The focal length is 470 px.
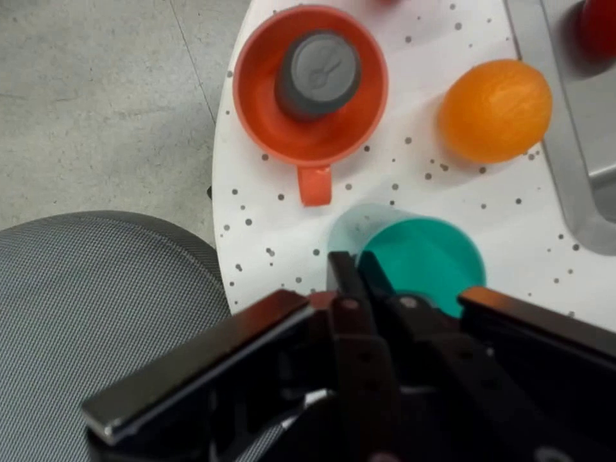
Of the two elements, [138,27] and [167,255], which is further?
[138,27]

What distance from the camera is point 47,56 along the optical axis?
0.731 metres

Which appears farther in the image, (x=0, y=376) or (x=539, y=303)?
(x=0, y=376)

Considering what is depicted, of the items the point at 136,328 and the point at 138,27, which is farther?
the point at 138,27

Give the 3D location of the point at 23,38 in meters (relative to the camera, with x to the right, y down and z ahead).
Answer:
(-0.454, -0.308, 0.724)

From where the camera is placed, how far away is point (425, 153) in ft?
0.738

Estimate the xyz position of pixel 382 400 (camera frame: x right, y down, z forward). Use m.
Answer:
(0.013, 0.029, 0.083)

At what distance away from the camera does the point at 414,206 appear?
0.751 ft

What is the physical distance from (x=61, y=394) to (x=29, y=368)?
29 mm

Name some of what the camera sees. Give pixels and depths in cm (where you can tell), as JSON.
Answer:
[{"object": "teal cup", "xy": [431, 253]}, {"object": "orange fruit", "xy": [496, 111], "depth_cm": 18.7}, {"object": "orange cup", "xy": [255, 108]}]

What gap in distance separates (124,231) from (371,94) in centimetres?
21.3

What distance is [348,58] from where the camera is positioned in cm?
16.0

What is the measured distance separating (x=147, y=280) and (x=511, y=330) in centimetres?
25.5

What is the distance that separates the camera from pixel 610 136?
29.7cm

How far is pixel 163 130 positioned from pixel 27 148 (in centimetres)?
22.8

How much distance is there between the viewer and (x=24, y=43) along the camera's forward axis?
726mm

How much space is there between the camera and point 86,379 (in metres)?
0.319

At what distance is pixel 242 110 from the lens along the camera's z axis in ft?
0.580
